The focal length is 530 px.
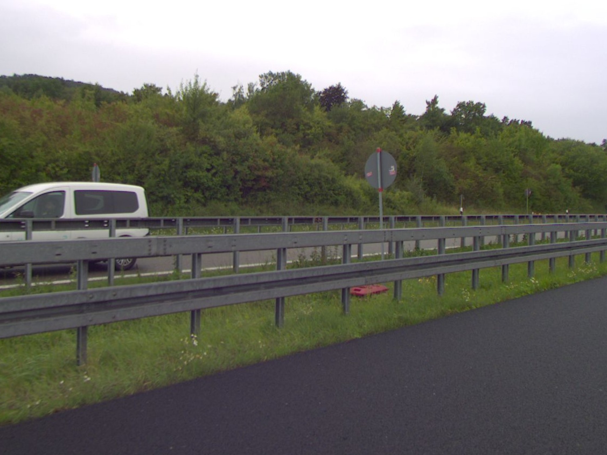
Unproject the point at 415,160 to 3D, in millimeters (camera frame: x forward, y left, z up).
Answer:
(71255, -14284, 8397)

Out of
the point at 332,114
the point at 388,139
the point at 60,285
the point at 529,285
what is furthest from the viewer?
the point at 332,114

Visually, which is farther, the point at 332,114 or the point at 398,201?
the point at 332,114

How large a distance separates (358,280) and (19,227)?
4.91 metres

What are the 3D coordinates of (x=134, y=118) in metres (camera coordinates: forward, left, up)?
(23.98, 7.83, 4.87)

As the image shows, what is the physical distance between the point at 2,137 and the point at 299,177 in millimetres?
16760

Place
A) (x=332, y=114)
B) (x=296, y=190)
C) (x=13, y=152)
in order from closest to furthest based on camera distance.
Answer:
(x=13, y=152) < (x=296, y=190) < (x=332, y=114)

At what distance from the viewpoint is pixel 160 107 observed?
31735 millimetres

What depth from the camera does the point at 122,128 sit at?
23373 millimetres

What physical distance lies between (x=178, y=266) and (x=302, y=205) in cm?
2262

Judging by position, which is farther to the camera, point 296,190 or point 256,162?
point 296,190

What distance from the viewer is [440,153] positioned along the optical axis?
2926 inches

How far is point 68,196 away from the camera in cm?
1130

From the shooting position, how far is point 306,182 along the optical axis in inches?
1267

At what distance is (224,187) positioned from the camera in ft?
89.4

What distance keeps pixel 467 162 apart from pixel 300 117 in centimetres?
2404

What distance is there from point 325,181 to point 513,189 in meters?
55.7

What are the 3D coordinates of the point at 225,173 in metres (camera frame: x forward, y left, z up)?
(26.95, 4.02, 2.63)

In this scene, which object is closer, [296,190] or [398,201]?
[296,190]

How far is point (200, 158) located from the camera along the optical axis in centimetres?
2565

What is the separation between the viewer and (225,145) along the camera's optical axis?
2705 cm

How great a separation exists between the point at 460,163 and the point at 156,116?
58334 millimetres

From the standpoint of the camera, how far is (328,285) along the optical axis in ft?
22.2
